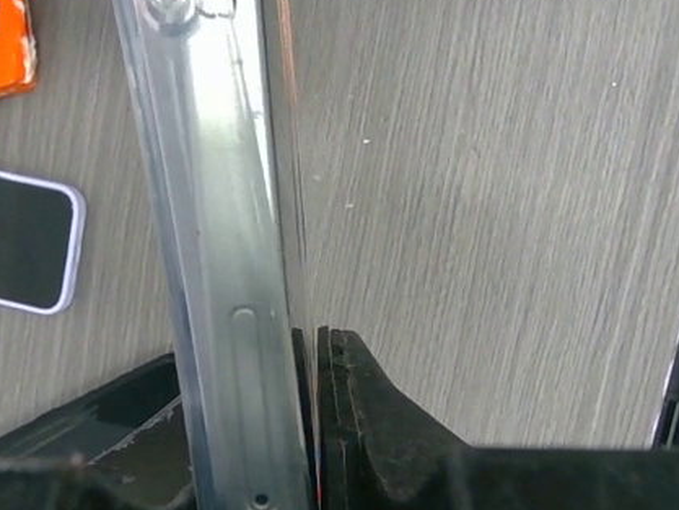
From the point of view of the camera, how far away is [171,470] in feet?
0.24

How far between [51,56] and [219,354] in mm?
390

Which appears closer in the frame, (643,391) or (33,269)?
(643,391)

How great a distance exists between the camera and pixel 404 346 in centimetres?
37.5

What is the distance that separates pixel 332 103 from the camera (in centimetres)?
37.4

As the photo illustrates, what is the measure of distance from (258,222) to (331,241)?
0.32 metres

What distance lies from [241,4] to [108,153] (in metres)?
0.36

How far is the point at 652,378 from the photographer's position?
356 mm

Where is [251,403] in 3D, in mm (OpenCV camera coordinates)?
(-8, 14, 64)

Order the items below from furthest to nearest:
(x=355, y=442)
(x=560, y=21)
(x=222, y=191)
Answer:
(x=560, y=21) → (x=355, y=442) → (x=222, y=191)

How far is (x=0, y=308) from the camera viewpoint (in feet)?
1.36

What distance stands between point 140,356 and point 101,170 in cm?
10.9

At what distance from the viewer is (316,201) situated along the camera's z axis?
1.242 feet

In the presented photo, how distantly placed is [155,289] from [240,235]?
0.35 metres

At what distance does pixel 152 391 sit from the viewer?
1.275 ft

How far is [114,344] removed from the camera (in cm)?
40.3

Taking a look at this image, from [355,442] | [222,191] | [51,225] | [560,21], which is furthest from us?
[51,225]

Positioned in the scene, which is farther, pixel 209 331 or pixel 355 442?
pixel 355 442

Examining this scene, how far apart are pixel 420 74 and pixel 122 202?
0.18m

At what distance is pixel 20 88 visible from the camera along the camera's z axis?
0.39 meters

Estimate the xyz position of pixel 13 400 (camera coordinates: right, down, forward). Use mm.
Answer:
(-197, 88, 416)

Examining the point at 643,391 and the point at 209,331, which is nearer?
the point at 209,331

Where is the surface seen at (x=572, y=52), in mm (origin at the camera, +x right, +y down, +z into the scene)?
(115, -100, 353)
